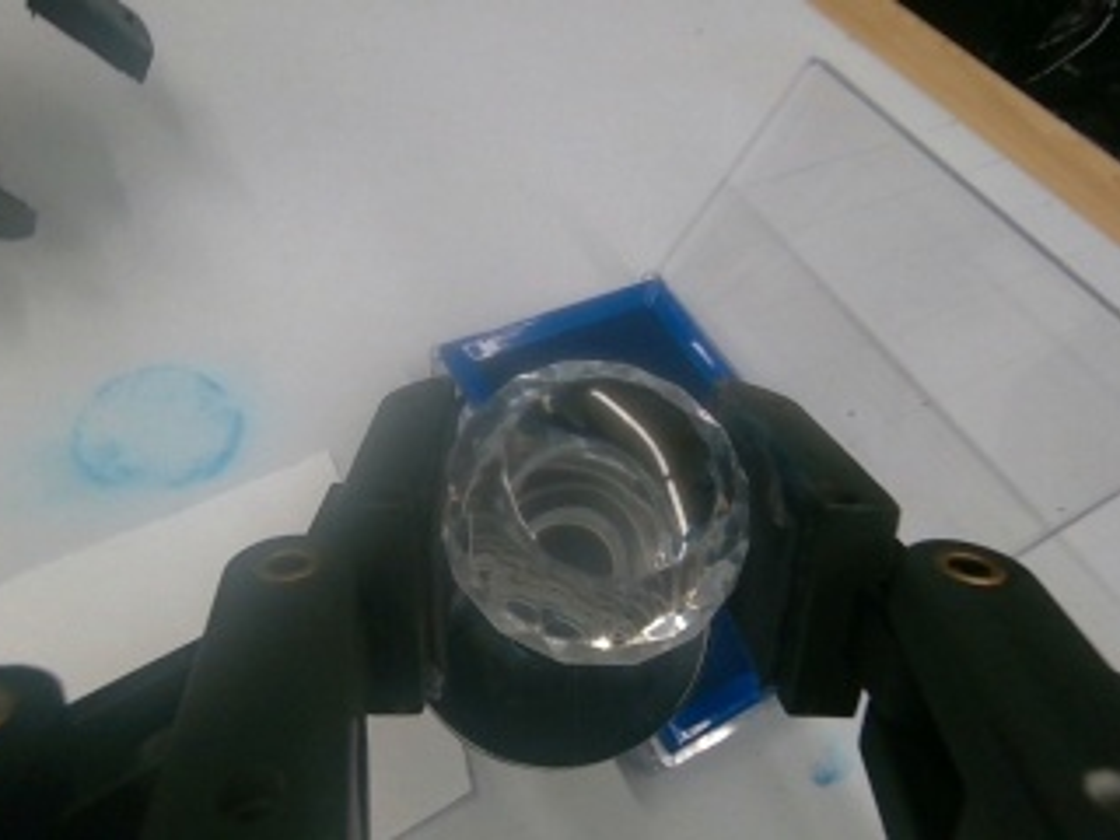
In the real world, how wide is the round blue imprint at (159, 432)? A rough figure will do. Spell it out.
two inches

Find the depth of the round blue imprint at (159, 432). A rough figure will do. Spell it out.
nine inches

